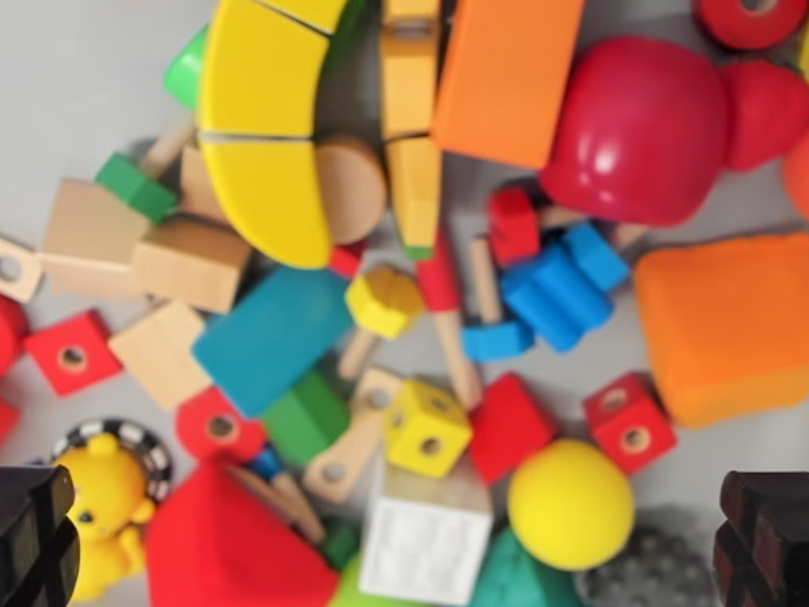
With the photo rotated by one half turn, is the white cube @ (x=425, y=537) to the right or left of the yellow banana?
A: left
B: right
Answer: A
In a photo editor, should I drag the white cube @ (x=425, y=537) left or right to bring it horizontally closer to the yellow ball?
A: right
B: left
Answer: A
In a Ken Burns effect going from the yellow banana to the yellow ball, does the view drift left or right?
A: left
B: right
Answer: B
